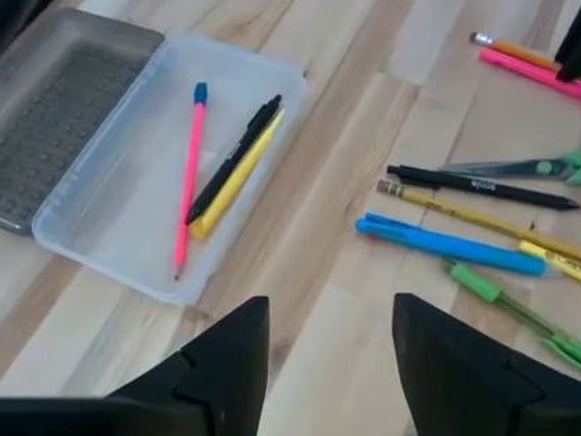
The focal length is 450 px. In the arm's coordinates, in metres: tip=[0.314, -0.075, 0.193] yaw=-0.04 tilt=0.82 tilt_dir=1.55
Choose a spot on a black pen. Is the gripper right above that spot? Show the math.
Black pen: pixel (267, 111)
Where the gripper would land: (316, 409)
Error right in the picture: about -0.036 m
Error up in the picture: about 0.237 m
Picture right, in the arm's axes = (cos(yaw), sin(yaw)) = (cos(-0.04), sin(-0.04)) = (0.999, -0.040)
Picture up, in the arm's axes = (-sin(yaw), cos(yaw)) = (0.040, 0.999)
Move = error right * picture right + error up * picture up = -0.036 * (0.999, -0.040) + 0.237 * (0.040, 0.999) = (-0.026, 0.238) m
New position = tip + move = (0.314, -0.075) + (-0.026, 0.238) = (0.288, 0.163) m
Length of the move = sqrt((-0.026)^2 + 0.238^2) = 0.239 m
Lined up (within 0.02 m)? 0.239 >= 0.02, so no
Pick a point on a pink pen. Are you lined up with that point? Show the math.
Pink pen: pixel (202, 84)
Where the gripper would land: (316, 409)
Error right in the picture: about -0.096 m
Error up in the picture: about 0.269 m
Picture right, in the arm's axes = (cos(yaw), sin(yaw)) = (cos(-0.04), sin(-0.04)) = (0.999, -0.040)
Picture up, in the arm's axes = (-sin(yaw), cos(yaw)) = (0.040, 0.999)
Move = error right * picture right + error up * picture up = -0.096 * (0.999, -0.040) + 0.269 * (0.040, 0.999) = (-0.085, 0.273) m
New position = tip + move = (0.314, -0.075) + (-0.085, 0.273) = (0.229, 0.198) m
Length of the move = sqrt((-0.085)^2 + 0.273^2) = 0.286 m
Lined up (within 0.02 m)? 0.286 >= 0.02, so no
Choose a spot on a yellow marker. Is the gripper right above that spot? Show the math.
Yellow marker: pixel (202, 226)
Where the gripper would land: (316, 409)
Error right in the picture: about -0.083 m
Error up in the picture: about 0.129 m
Picture right, in the arm's axes = (cos(yaw), sin(yaw)) = (cos(-0.04), sin(-0.04)) = (0.999, -0.040)
Picture up, in the arm's axes = (-sin(yaw), cos(yaw)) = (0.040, 0.999)
Move = error right * picture right + error up * picture up = -0.083 * (0.999, -0.040) + 0.129 * (0.040, 0.999) = (-0.078, 0.132) m
New position = tip + move = (0.314, -0.075) + (-0.078, 0.132) = (0.236, 0.057) m
Length of the move = sqrt((-0.078)^2 + 0.132^2) = 0.153 m
Lined up (within 0.02 m)? 0.153 >= 0.02, so no
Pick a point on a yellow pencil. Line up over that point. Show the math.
Yellow pencil: pixel (392, 188)
Where the gripper would land: (316, 409)
Error right in the picture: about 0.064 m
Error up in the picture: about 0.163 m
Picture right, in the arm's axes = (cos(yaw), sin(yaw)) = (cos(-0.04), sin(-0.04)) = (0.999, -0.040)
Picture up, in the arm's axes = (-sin(yaw), cos(yaw)) = (0.040, 0.999)
Move = error right * picture right + error up * picture up = 0.064 * (0.999, -0.040) + 0.163 * (0.040, 0.999) = (0.070, 0.160) m
New position = tip + move = (0.314, -0.075) + (0.070, 0.160) = (0.384, 0.085) m
Length of the move = sqrt(0.070^2 + 0.160^2) = 0.175 m
Already lined up (within 0.02 m)? 0.175 >= 0.02, so no
